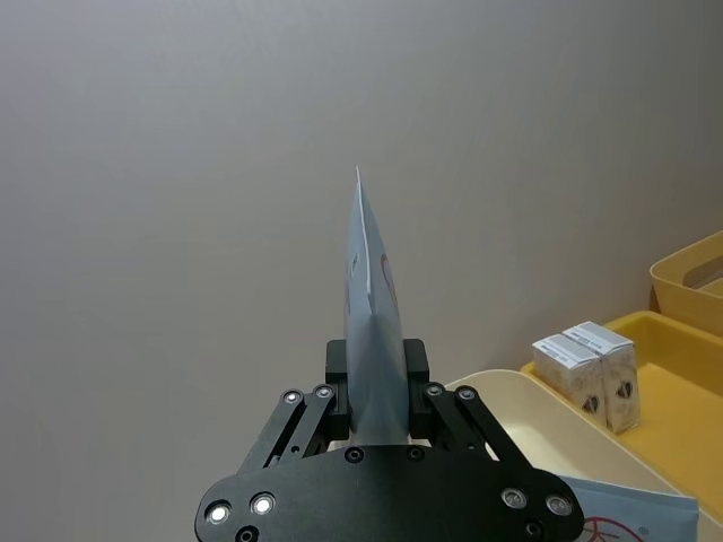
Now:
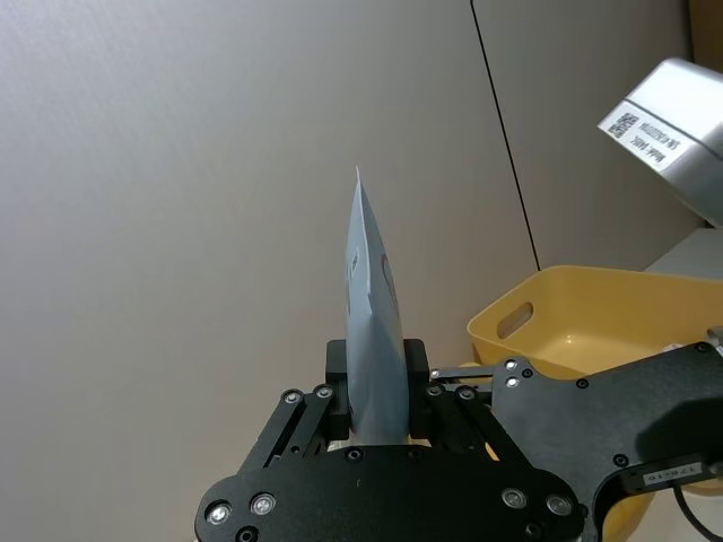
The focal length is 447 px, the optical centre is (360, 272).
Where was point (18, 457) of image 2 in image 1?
[206, 323]
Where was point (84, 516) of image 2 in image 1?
[252, 388]
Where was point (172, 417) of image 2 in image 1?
[335, 312]
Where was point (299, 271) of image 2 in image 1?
[476, 181]
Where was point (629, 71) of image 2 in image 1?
out of view
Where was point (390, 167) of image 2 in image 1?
[592, 72]
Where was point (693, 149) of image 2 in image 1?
out of view
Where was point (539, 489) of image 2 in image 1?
on the gripper
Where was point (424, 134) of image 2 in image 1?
[639, 34]
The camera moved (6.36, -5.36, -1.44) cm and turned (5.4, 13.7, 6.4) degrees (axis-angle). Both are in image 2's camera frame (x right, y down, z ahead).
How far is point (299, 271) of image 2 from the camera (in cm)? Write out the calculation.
Match in image 1: (476, 181)
Lens distortion: small
Without the rotation = (476, 181) rotated by (-5.4, -13.7, -6.4) degrees = (358, 220)
Disparity in x = 358 - 299 = 59 px
Pixels from centre = 358 - 360 = -2 px
Depth = (focal length · move right - pixels from centre · move ahead) / disparity = (447 · 6.36 - (-2) · (-1.44)) / 59 = (2842.92 - 2.88) / 59 = 2840.04 / 59 = 48.1 cm
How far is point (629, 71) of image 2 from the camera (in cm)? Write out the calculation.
Match in image 1: out of view, so can't triangulate
Depth ≈ 70.0 cm
